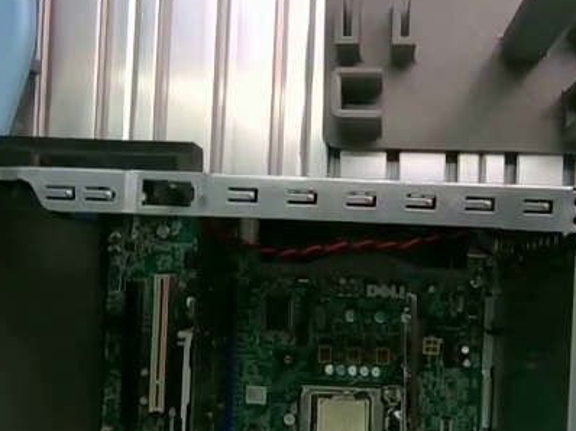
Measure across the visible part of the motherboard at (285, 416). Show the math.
Actual span ≈ 24.1 cm
Edges: (103, 406), (478, 428)
Apparent span = √((478 − 103)² + (428 − 406)²) = 376 px
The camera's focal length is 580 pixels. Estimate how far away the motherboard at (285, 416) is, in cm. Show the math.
Depth = focal length × actual span ÷ apparent span = 580 × 24.1 ÷ 376 = 37.2 cm
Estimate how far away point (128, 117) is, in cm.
38.1
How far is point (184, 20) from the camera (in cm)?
38.2
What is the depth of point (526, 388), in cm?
29.5
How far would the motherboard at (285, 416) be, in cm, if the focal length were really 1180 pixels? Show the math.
Depth = focal length × actual span ÷ apparent span = 1180 × 24.1 ÷ 376 = 75.6 cm
